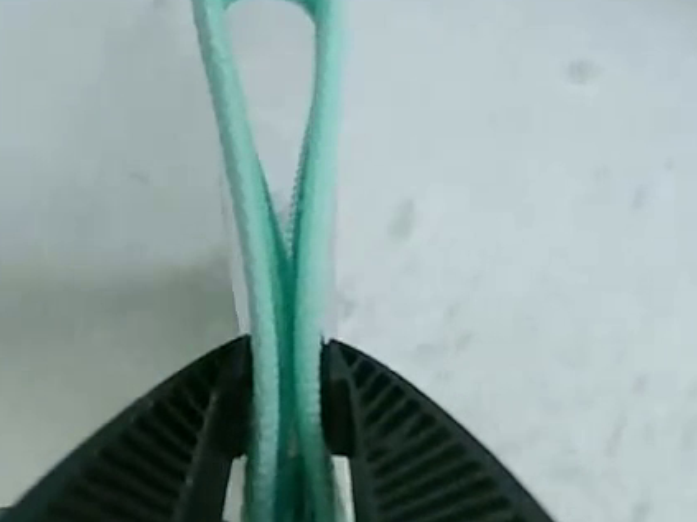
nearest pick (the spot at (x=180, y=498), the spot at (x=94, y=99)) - The spot at (x=180, y=498).
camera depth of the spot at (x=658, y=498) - 32.4 centimetres.
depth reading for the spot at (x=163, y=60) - 39.0 centimetres.
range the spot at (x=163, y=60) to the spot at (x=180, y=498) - 33.5 centimetres.
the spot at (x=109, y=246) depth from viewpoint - 36.1 centimetres.
